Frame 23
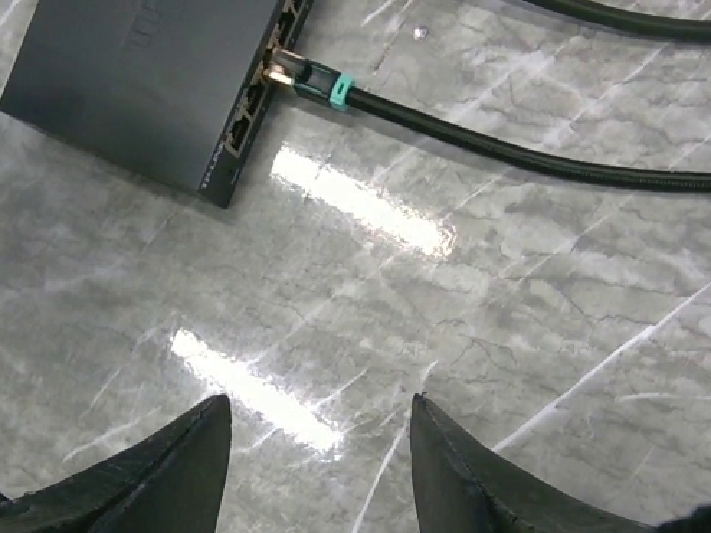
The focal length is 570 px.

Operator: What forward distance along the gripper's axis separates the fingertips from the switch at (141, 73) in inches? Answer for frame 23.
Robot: Approx. 5.2 inches.
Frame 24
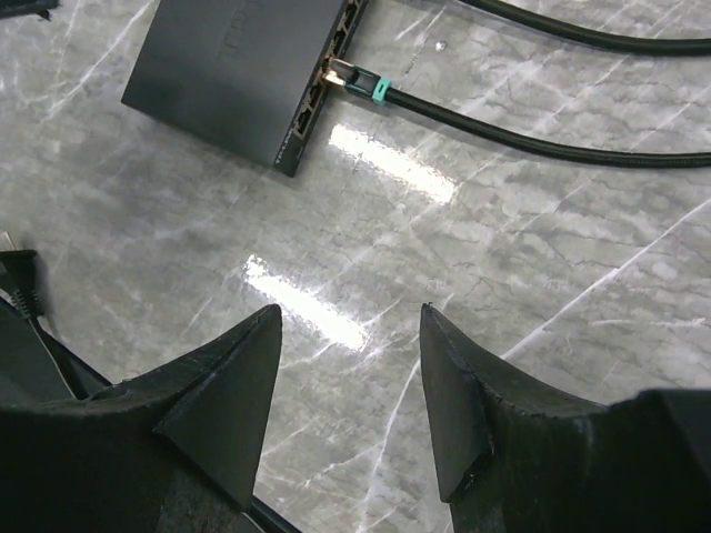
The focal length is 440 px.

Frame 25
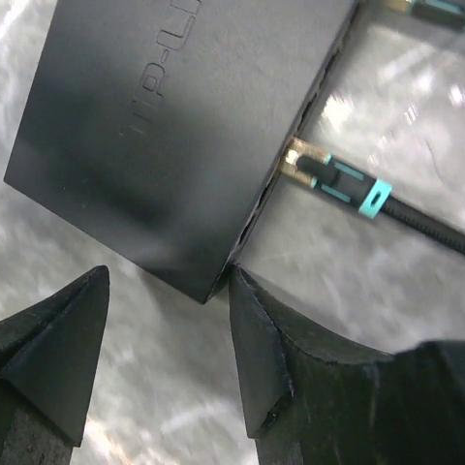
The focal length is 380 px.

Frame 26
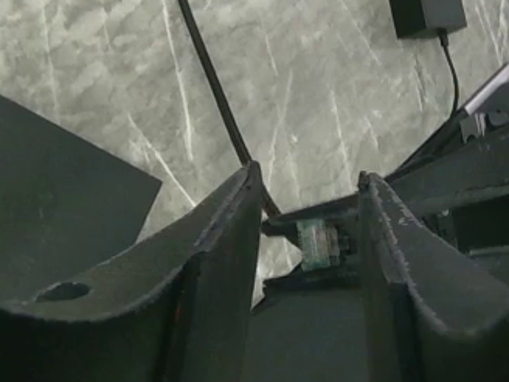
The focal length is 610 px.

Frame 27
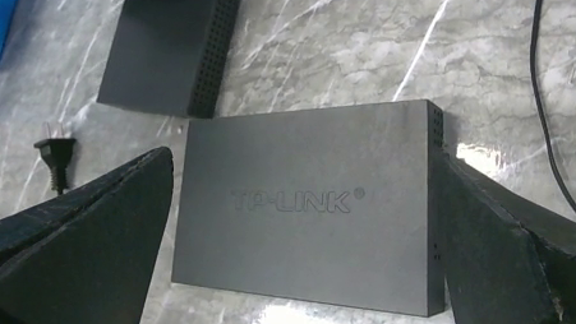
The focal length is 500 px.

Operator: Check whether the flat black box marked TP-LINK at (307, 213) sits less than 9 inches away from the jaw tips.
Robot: Yes.
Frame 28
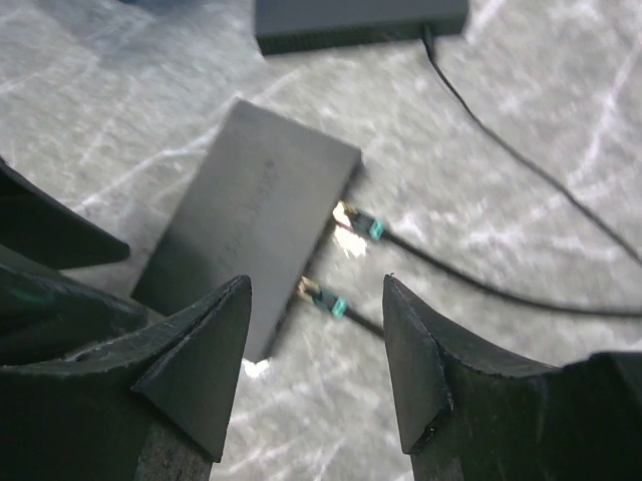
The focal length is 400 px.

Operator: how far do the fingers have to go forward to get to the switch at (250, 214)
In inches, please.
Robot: Around 4.0 inches to go.
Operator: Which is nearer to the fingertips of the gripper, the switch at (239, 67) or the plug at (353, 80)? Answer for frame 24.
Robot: closer: the plug
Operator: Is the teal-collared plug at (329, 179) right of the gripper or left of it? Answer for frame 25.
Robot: It's right for the teal-collared plug at (329, 179).
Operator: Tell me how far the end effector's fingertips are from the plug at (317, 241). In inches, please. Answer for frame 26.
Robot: Around 1.1 inches to the plug at (317, 241).
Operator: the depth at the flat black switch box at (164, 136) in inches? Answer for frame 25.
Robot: Roughly 5.1 inches from the viewpoint.
